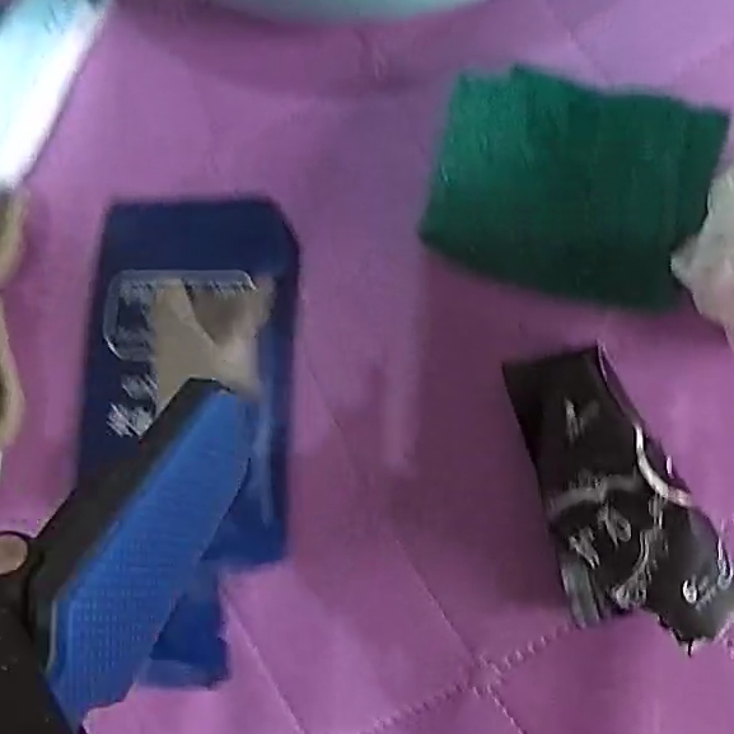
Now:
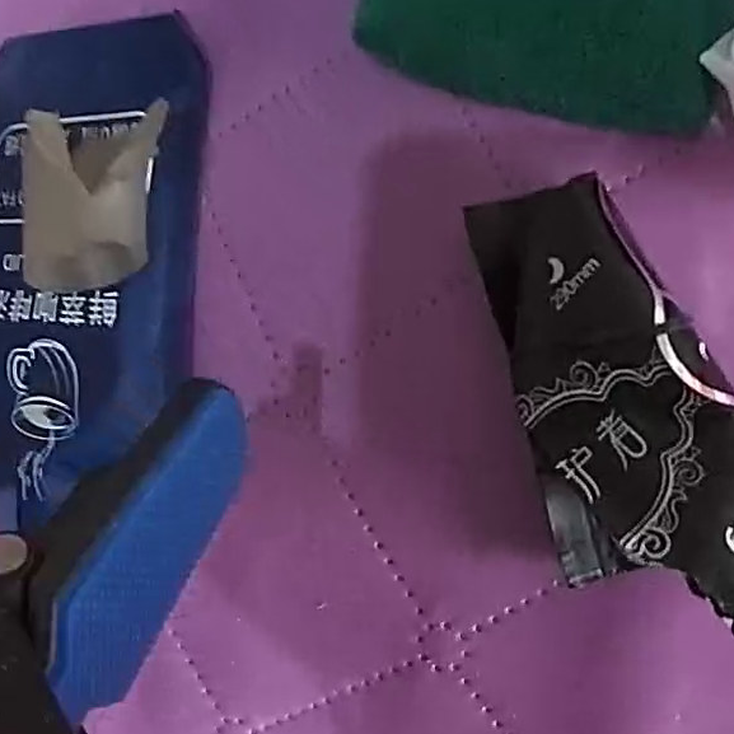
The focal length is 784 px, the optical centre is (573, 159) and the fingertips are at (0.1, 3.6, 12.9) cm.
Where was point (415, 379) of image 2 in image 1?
[464, 483]
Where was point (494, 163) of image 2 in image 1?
[524, 329]
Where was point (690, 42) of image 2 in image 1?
[665, 245]
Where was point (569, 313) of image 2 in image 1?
[578, 442]
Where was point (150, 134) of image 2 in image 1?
[262, 301]
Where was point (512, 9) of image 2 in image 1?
[536, 219]
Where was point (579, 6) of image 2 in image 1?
[585, 218]
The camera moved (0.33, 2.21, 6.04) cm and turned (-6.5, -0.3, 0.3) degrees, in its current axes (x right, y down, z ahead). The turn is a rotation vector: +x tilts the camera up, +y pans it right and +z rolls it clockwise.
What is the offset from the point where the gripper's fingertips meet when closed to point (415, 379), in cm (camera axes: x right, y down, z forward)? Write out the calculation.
In image 1: (464, 483)
Lens distortion: significant, but it mostly cancels in the depth
Corrected for the turn = (464, 483) rotated by (6.5, 0.3, -0.3) degrees = (474, 383)
Parallax in x = 474 - 415 = 59 px
Pixels from centre = 474 - 573 = -99 px
Depth = (focal length · move right - pixels from centre · move ahead) / parallax = (784 · 0.33 - (-99) · 6.04) / 59 = (258.72 - (-597.96)) / 59 = 856.68 / 59 = 14.5 cm
Right of the camera ≈ -3.1 cm
Down from the camera ≈ 4.2 cm
From the fingertips = (right, down, depth) - fingertips = (-3.1, 4.2, 14.5) - (0.1, 3.6, 12.9) = (-3.2, 0.6, 1.6) cm
Between the fingers? maybe
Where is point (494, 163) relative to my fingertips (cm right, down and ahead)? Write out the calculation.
In image 1: (524, 329)
Lens distortion: small
Corrected for the turn = (524, 329) rotated by (6.5, 0.3, -0.3) degrees = (530, 238)
Parallax in y = 238 - 163 = 75 px
Pixels from centre = 238 - 159 = 79 px
Depth = (focal length · move down - pixels from centre · move ahead) / parallax = (784 · 2.21 - 79 · 6.04) / 75 = (1732.64 - 477.16) / 75 = 1255.48 / 75 = 16.7 cm
Right of the camera = (x - centre x) · depth / focal length = (494 - 573) · 16.7 / 784 = -1.7 cm
Down from the camera = (y - centre y) · depth / focal length = (163 - 159) · 16.7 / 784 = 0.1 cm
From the fingertips = (right, down, depth) - fingertips = (-1.7, 0.1, 16.7) - (0.1, 3.6, 12.9) = (-1.8, -3.5, 3.8) cm
Between the fingers? no
